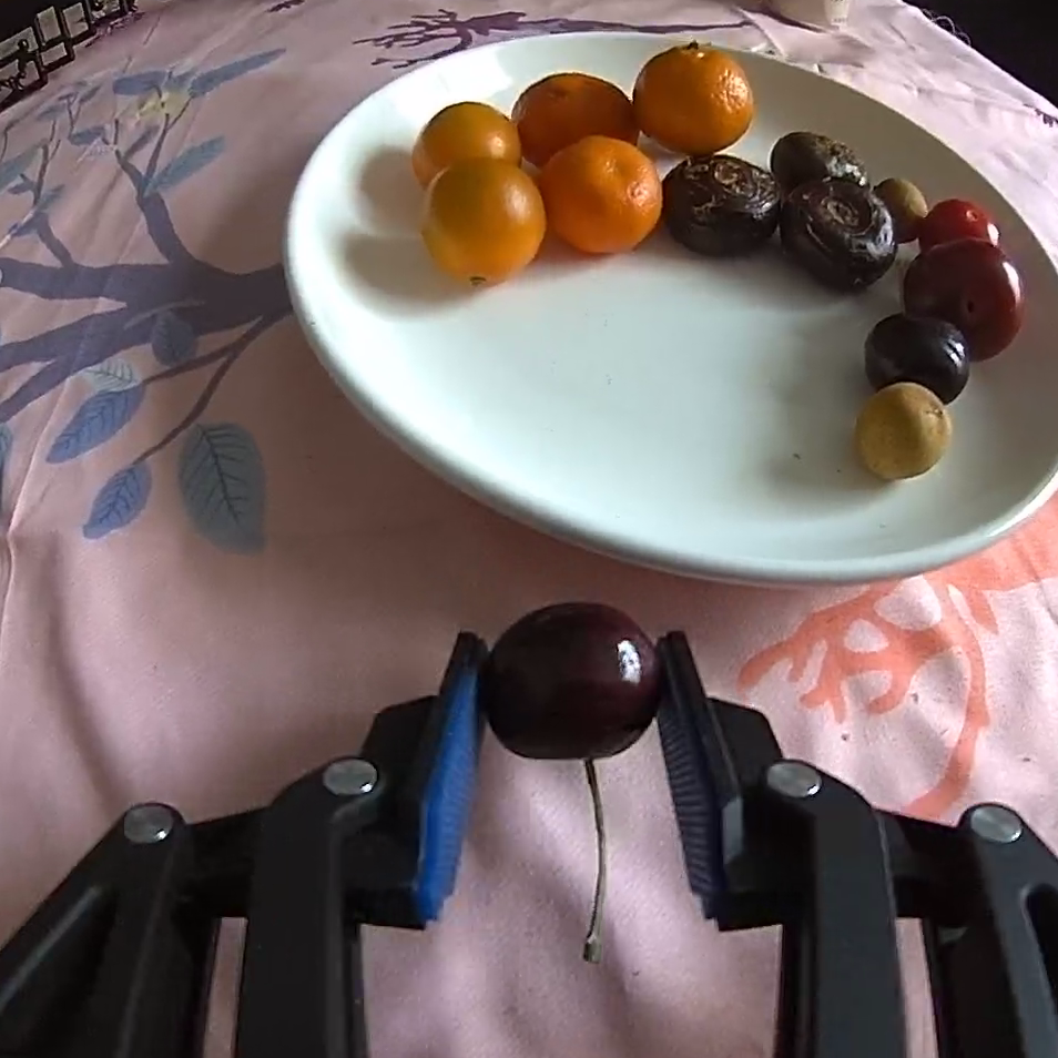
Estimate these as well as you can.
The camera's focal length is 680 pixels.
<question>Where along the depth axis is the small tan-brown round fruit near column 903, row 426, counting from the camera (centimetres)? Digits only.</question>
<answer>15.2</answer>
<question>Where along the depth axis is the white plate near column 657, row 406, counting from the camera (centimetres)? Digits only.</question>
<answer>17.6</answer>
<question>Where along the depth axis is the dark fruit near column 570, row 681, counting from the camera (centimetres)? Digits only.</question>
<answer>10.3</answer>
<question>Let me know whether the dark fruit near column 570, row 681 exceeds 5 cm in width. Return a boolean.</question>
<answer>False</answer>
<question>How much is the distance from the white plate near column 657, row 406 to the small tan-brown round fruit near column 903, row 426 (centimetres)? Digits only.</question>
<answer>6.4</answer>
